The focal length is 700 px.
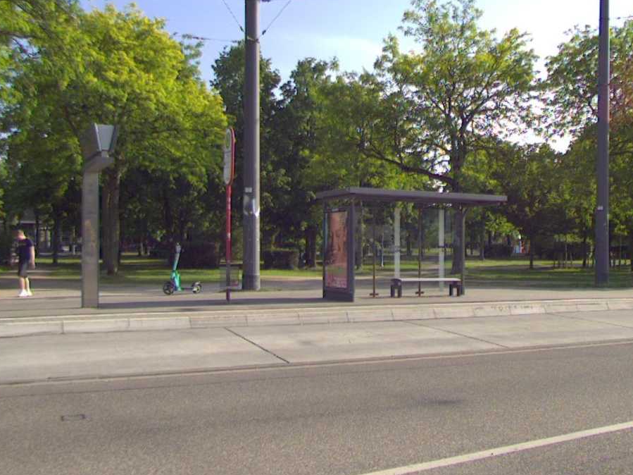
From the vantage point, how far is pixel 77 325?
1097 cm

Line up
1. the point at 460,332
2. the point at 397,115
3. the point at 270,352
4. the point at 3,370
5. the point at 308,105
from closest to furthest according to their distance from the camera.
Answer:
the point at 3,370 → the point at 270,352 → the point at 460,332 → the point at 397,115 → the point at 308,105

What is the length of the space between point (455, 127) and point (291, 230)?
31.2 metres

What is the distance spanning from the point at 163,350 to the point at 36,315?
3.40 meters

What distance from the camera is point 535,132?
120 feet

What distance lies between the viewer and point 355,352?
979 cm

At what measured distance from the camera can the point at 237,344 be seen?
33.4ft

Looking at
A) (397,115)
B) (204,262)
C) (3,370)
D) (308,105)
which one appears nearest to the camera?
(3,370)

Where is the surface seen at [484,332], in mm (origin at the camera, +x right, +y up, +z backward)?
(2887, -1562, -11891)

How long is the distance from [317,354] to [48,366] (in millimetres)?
3388

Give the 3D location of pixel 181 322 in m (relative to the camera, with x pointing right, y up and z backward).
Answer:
(-2.24, -1.36, -11.68)

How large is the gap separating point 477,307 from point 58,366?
344 inches

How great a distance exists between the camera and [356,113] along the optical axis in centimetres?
3361

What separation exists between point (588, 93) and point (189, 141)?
1809cm

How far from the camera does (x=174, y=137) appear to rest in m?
27.9

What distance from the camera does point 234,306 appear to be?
13587 millimetres

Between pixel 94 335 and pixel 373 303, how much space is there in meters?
5.91

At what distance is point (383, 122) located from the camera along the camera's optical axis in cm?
3052

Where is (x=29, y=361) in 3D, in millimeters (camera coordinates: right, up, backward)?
(-3492, -1458, -8670)

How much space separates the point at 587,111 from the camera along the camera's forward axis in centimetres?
3240

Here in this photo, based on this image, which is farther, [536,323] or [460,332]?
[536,323]

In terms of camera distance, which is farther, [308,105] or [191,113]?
[308,105]

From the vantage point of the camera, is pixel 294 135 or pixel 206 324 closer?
pixel 206 324
